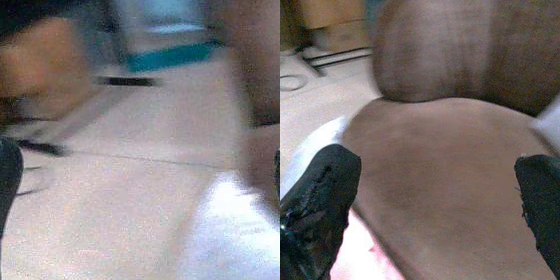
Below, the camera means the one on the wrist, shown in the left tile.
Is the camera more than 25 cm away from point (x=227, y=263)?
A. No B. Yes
B
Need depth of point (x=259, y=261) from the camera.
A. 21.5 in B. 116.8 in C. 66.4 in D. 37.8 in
A
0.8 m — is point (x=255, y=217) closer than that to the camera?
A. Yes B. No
A
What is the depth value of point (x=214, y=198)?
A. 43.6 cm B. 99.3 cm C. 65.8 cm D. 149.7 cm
C
